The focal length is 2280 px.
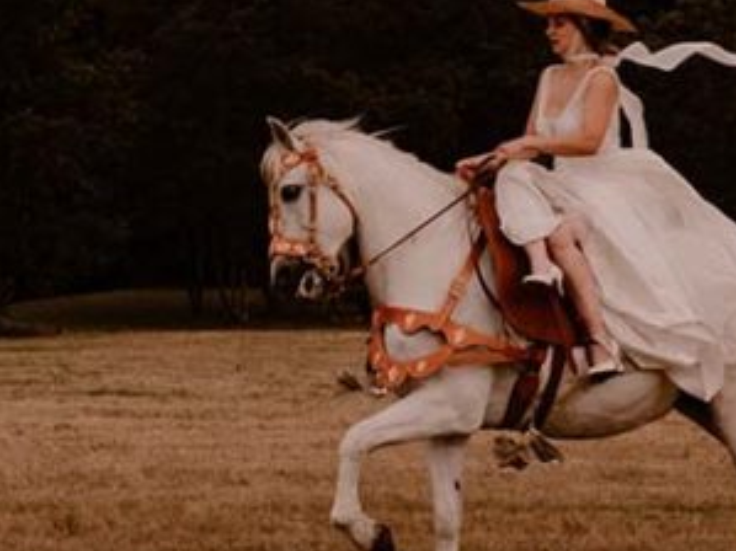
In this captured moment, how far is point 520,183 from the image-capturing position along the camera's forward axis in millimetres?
13581

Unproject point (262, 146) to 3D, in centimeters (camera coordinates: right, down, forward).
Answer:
(-363, -444, 7822)

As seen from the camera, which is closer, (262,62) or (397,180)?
(397,180)

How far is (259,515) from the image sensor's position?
59.9 feet

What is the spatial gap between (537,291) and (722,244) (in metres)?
1.50

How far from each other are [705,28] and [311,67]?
13858mm

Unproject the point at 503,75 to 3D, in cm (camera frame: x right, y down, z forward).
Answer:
(461, -684, 7797)

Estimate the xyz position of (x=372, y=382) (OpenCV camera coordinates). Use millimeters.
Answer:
(27, 634, 13599)

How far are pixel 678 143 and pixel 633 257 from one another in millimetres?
65494

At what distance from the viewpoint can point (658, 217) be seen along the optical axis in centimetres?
1421

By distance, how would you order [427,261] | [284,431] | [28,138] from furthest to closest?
1. [28,138]
2. [284,431]
3. [427,261]

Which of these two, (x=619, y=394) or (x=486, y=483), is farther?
(x=486, y=483)

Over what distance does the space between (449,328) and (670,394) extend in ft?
5.16

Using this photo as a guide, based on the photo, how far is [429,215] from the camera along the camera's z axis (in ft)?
44.9

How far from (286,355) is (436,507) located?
1390 inches

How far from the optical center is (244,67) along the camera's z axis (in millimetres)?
77910

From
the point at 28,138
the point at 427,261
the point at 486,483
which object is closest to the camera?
the point at 427,261

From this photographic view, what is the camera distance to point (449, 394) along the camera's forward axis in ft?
43.5

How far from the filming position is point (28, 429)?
88.9ft

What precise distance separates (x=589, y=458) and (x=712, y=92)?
5712cm

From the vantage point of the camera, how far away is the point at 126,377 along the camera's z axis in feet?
128

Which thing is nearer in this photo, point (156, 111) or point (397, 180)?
point (397, 180)

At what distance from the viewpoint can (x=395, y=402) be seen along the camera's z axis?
1375 cm
